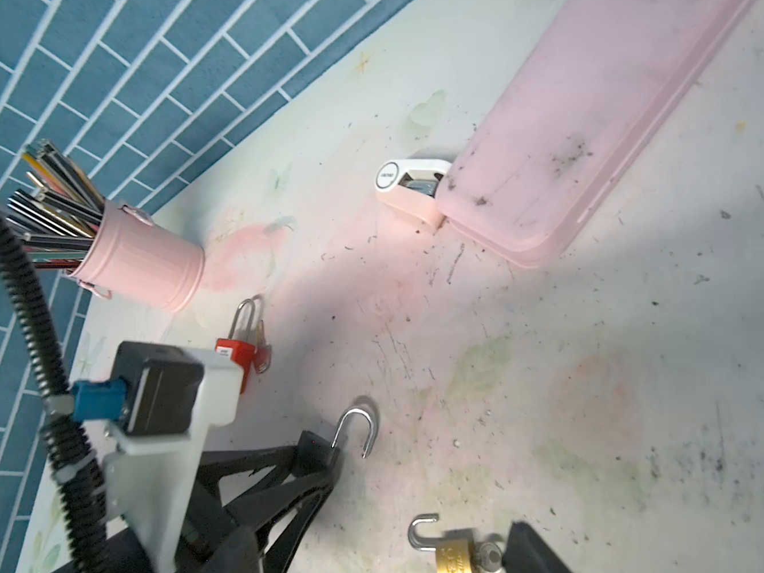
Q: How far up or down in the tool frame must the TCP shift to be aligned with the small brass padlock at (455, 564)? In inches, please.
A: down: 4.2 in
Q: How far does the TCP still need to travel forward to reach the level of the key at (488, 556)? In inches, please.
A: roughly 2.6 in
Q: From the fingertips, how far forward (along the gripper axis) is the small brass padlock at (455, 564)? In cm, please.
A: roughly 6.5 cm
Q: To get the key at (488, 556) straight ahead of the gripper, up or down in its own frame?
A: down
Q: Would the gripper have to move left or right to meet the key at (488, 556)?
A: right
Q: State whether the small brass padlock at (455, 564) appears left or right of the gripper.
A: right
